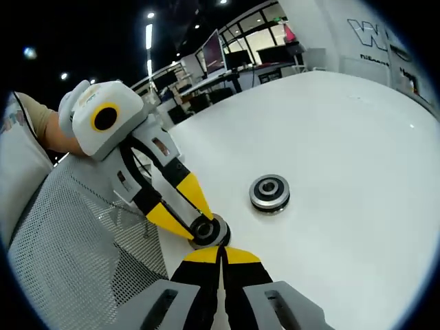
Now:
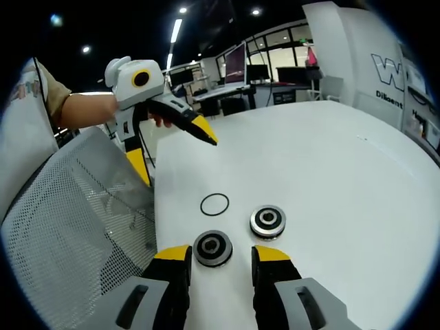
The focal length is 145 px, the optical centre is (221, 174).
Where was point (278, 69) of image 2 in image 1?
[258, 51]
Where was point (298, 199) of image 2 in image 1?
[299, 164]
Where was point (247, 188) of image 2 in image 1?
[243, 165]
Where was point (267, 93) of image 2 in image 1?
[251, 76]
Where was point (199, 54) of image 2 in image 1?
[178, 54]
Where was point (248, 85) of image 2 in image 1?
[229, 70]
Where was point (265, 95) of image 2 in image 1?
[249, 77]
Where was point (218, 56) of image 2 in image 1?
[197, 52]
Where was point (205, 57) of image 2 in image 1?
[184, 55]
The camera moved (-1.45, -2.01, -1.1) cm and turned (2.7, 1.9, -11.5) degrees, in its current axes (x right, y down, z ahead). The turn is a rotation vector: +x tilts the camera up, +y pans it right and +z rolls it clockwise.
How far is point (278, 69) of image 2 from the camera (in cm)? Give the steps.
Same point in image 1: (258, 51)
Lens distortion: too large to triangulate
Depth ≈ 239.4 cm
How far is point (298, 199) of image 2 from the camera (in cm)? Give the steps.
Same point in image 1: (299, 164)
Lens distortion: too large to triangulate
Depth ≈ 18.7 cm
